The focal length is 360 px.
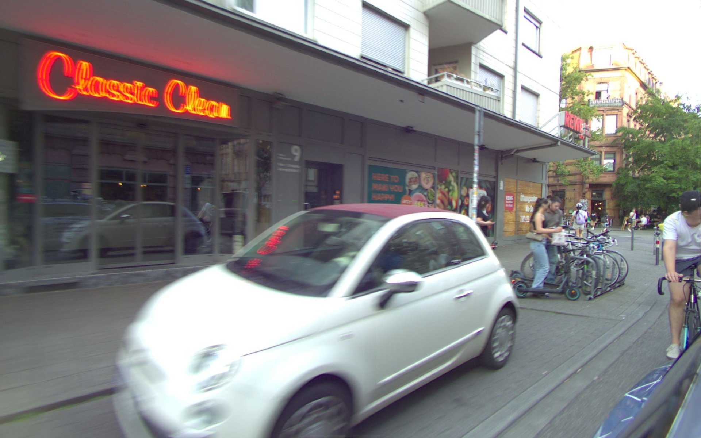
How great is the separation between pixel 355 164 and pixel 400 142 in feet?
5.72

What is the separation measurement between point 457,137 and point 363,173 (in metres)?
4.18

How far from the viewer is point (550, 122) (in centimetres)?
1495

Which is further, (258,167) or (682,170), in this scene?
(682,170)

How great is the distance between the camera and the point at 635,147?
32.8 meters

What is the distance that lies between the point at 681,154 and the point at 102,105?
39.3m

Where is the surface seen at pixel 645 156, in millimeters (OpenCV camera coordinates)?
(30539, -5764, 36937)

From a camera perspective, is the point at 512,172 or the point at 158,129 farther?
the point at 512,172

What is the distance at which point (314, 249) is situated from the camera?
3.66 metres

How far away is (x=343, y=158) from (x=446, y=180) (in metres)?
4.11

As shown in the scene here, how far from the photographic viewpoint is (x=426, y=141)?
1042cm

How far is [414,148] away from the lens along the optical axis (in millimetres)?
10064

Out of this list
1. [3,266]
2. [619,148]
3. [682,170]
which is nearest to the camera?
[3,266]

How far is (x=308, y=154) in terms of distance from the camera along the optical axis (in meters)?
7.81

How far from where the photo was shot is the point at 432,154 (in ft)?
34.7

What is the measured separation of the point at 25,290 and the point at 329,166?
5973mm

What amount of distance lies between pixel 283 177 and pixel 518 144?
9.11 m

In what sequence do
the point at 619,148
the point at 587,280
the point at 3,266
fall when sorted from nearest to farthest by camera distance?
the point at 3,266 < the point at 587,280 < the point at 619,148

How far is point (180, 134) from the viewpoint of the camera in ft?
21.7

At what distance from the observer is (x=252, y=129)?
275 inches

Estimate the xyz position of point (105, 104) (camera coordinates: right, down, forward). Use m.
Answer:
(-3.57, -1.57, 5.38)

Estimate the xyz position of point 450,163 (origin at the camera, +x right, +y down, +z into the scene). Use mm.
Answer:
(3237, -1513, 11168)

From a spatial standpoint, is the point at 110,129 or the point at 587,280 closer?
the point at 110,129
